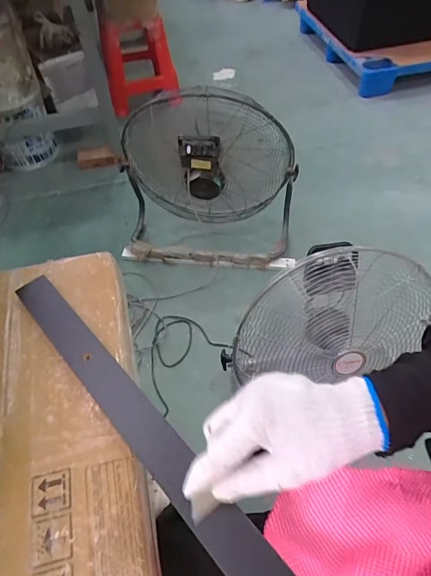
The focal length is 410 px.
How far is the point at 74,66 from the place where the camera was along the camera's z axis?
5.557 ft

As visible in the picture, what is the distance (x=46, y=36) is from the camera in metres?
1.652

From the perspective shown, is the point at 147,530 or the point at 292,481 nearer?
the point at 292,481

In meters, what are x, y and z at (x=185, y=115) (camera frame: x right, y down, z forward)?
(-0.083, -0.487, 1.188)

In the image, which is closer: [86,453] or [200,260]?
[86,453]

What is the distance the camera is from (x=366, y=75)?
231.7 centimetres

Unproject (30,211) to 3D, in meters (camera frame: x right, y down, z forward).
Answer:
(-0.703, -0.289, 1.584)

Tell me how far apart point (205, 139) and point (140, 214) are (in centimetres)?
54.1

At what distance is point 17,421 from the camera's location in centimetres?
37.8

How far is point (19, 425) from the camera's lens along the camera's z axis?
1.230 feet

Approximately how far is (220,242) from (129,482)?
4.451ft

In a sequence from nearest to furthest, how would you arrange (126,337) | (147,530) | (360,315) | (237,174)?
(147,530), (126,337), (360,315), (237,174)

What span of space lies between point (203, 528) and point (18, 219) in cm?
152.1

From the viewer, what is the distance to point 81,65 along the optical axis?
170.3cm

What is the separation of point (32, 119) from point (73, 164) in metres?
0.245

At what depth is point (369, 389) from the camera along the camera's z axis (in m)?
0.305

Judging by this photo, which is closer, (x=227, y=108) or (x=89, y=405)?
(x=89, y=405)

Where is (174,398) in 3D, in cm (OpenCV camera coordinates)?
(-11.6, 31.5, 116.3)

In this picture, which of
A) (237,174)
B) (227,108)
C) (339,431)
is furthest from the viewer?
(237,174)

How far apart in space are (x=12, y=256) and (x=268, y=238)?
3.141 ft

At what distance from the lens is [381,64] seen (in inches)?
88.97

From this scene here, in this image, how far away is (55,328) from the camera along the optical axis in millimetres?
427

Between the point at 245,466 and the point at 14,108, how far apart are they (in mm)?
1654
